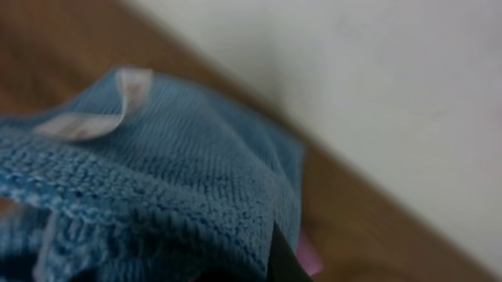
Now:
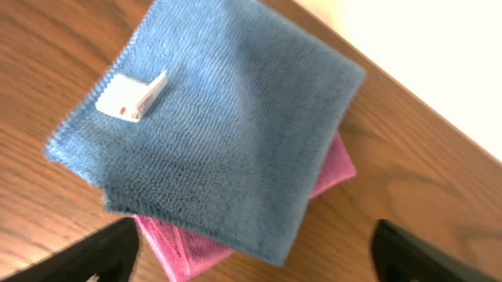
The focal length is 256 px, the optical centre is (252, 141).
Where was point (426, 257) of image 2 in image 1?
on the gripper
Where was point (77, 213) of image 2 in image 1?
out of view
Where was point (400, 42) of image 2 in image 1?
[354, 130]
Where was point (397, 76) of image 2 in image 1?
[354, 160]
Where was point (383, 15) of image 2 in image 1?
[338, 106]
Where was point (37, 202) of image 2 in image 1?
out of view
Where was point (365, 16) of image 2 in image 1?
[321, 106]
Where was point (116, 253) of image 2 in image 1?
on the gripper
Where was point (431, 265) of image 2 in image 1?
on the gripper
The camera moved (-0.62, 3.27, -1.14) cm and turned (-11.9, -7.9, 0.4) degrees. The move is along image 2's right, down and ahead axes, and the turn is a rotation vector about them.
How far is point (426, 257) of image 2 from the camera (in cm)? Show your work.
Same point in image 1: it moves with the camera, so can't triangulate
Depth by eye ≈ 6.6 cm
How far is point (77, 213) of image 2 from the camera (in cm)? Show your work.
Same point in image 1: out of view, so can't triangulate
Depth by eye ≈ 16.4 cm
